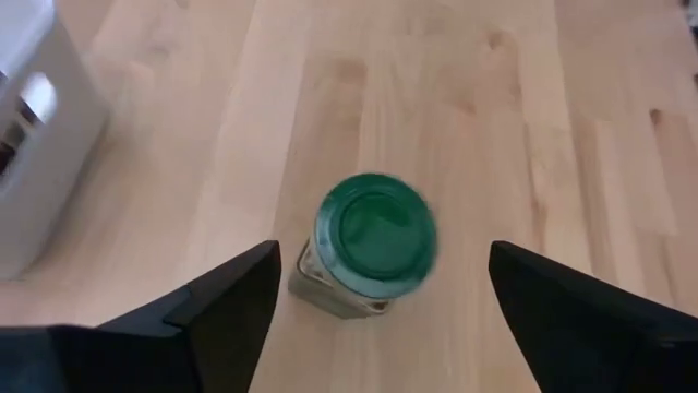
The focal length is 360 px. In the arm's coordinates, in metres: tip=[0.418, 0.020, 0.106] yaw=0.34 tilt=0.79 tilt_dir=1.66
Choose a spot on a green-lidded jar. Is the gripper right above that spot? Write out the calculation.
Green-lidded jar: pixel (364, 263)
Going straight down, the gripper lands at: (376, 267)
Offset right in the image ≈ -0.004 m
Offset up in the image ≈ 0.001 m
Image right, in the arm's axes = (cos(yaw), sin(yaw)) = (cos(0.34), sin(0.34)) = (0.943, 0.333)
Image up, in the arm's axes = (-sin(yaw), cos(yaw)) = (-0.333, 0.943)
Move = offset right × image right + offset up × image up = -0.004 × (0.943, 0.333) + 0.001 × (-0.333, 0.943) = (-0.004, 0.000) m
Target = tip + move = (0.418, 0.020) + (-0.004, 0.000) = (0.414, 0.020) m
Distance to move = √((-0.004)² + 0.000²) = 0.004 m
Lined up (within 0.02 m)? 0.004 < 0.02, so yes
